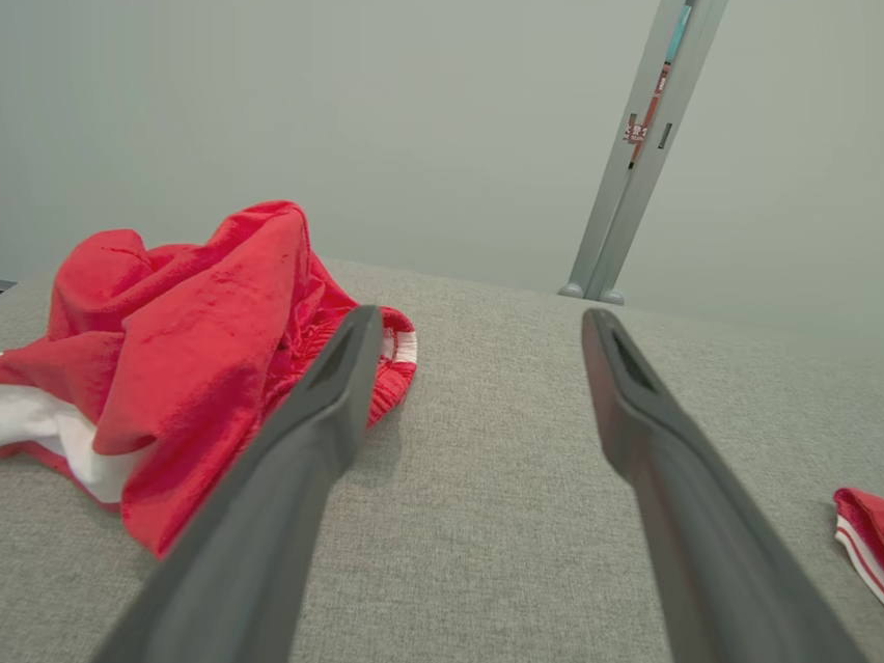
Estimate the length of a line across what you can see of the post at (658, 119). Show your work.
Actual size ≈ 8.0 cm
Endpoints: (623, 107), (679, 126)
Size in pixels = √((679 - 623)² + (126 - 107)²) = 59 px
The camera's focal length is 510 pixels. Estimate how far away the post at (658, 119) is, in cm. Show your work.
Depth = focal length · actual size / size in pixels = 510 · 8.0 / 59 = 69.2 cm
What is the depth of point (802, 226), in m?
0.739
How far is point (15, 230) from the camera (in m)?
0.730
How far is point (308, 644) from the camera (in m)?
0.183
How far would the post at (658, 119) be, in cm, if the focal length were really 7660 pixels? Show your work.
Depth = focal length · actual size / size in pixels = 7660 · 8.0 / 59 = 1038.6 cm
